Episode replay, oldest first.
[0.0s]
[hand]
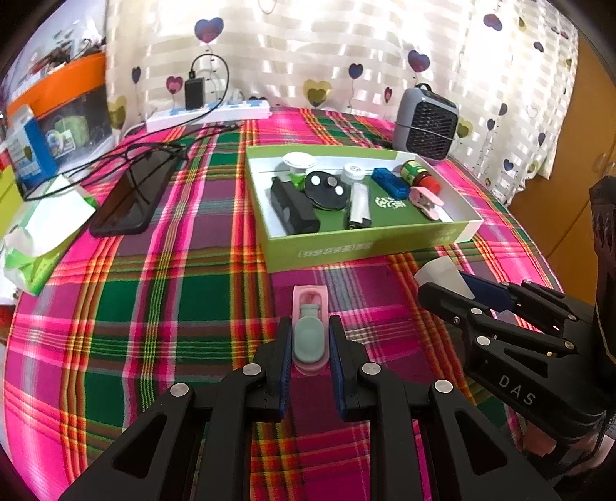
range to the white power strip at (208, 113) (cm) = 36
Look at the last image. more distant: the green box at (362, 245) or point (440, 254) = point (440, 254)
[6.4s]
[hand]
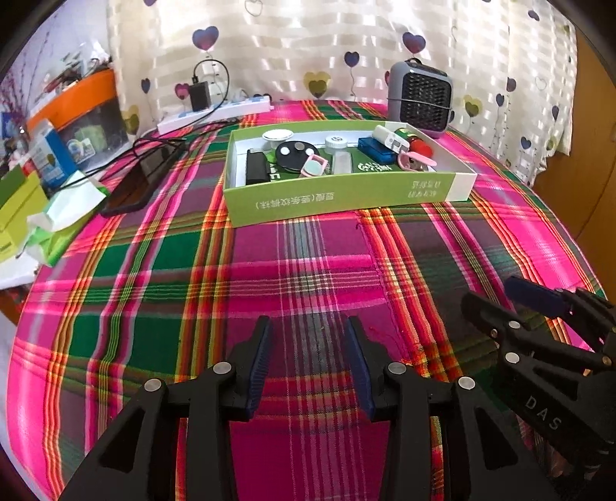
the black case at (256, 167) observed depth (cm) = 19
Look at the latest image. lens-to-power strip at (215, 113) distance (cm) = 40
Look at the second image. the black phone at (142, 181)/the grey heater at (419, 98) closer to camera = black phone
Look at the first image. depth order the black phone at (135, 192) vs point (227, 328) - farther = black phone at (135, 192)
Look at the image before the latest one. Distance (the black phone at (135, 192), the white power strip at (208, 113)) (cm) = 26
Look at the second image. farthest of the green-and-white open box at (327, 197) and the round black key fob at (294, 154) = round black key fob
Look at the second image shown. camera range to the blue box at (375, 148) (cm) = 25
